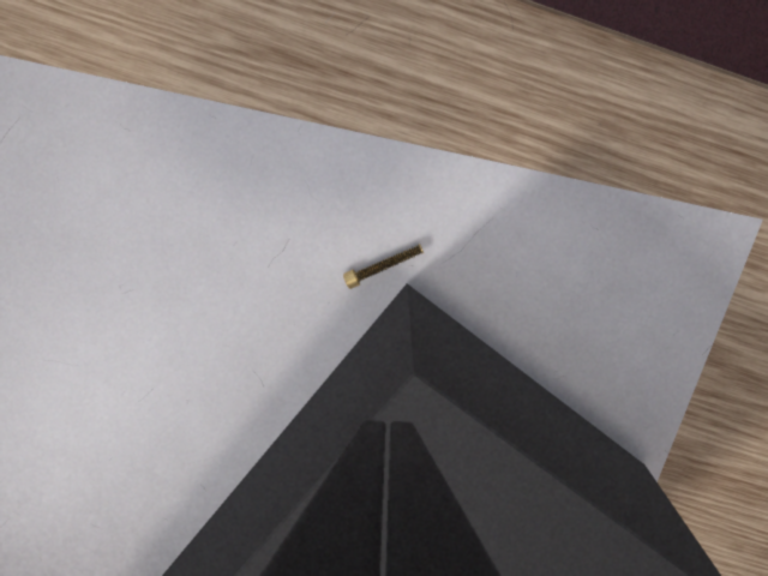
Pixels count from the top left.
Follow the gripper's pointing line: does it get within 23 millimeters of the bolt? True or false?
True
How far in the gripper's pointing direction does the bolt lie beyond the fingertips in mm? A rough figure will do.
Approximately 154 millimeters
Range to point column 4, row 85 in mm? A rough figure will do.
Approximately 247 millimeters
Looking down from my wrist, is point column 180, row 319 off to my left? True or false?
True
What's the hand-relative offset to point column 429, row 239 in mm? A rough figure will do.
Right 15 millimeters / up 3 millimeters / forward 160 millimeters
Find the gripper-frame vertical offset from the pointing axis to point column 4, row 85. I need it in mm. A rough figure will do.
Up 67 millimeters
